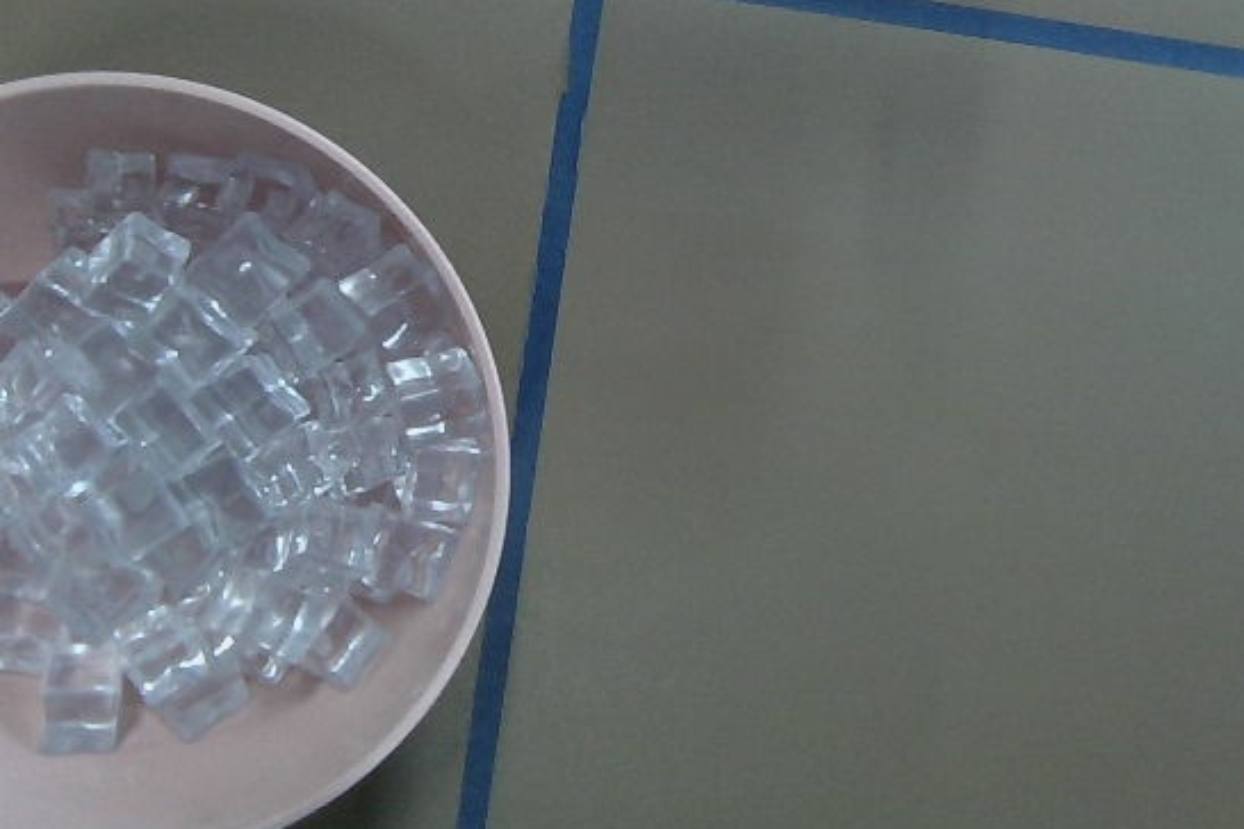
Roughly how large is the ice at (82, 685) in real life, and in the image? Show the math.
Actual size ≈ 2.9 cm
Edges: (82, 645), (82, 750)
Apparent size = 750 − 645 = 105 px
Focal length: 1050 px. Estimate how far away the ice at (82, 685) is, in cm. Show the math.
Distance from the camera = focal length × actual size / apparent size = 1050 × 2.9 / 105 = 29.0 cm
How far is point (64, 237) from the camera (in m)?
0.32
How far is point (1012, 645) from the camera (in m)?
0.38
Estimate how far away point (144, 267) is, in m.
0.31
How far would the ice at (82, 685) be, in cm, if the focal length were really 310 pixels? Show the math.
Distance from the camera = focal length × actual size / apparent size = 310 × 2.9 / 105 = 8.6 cm
